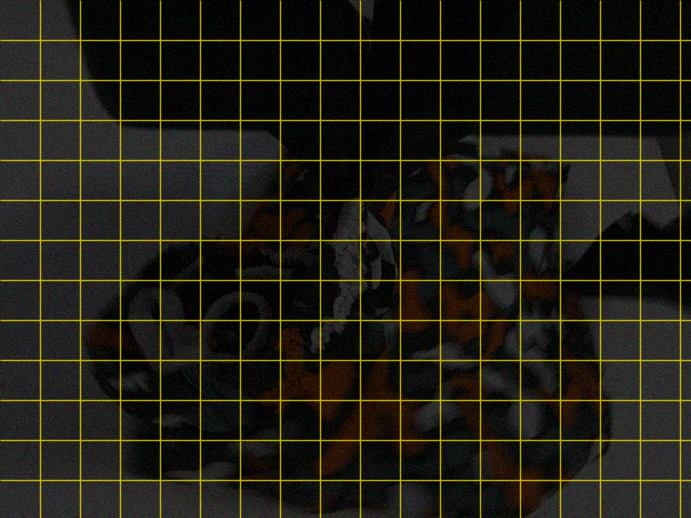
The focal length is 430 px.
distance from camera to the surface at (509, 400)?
Around 349mm.
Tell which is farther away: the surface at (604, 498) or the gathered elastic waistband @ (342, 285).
The surface at (604, 498).
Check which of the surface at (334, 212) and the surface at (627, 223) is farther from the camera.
The surface at (627, 223).
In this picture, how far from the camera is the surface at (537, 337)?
Around 401mm.
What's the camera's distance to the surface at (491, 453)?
Around 317mm.
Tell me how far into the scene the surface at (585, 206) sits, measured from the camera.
Around 505mm.
